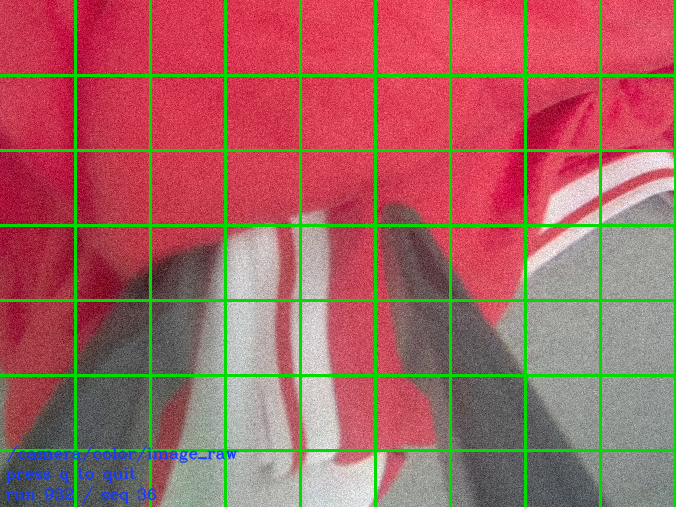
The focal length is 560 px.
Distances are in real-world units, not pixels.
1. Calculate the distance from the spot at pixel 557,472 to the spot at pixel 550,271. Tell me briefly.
Around 14.9cm.
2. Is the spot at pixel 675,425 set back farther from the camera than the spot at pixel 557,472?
yes
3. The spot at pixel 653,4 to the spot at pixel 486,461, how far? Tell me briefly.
About 16.7cm, straight-line.
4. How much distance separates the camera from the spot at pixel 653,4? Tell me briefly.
Around 17.1cm.
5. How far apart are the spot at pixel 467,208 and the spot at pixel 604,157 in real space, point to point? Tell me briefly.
Approximately 6.1cm.
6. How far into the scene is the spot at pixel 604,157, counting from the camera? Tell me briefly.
Around 18.3cm.
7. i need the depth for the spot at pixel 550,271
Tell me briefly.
About 20.3cm from the camera.
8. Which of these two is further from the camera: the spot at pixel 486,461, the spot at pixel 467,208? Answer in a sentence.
The spot at pixel 467,208 lies farther out.
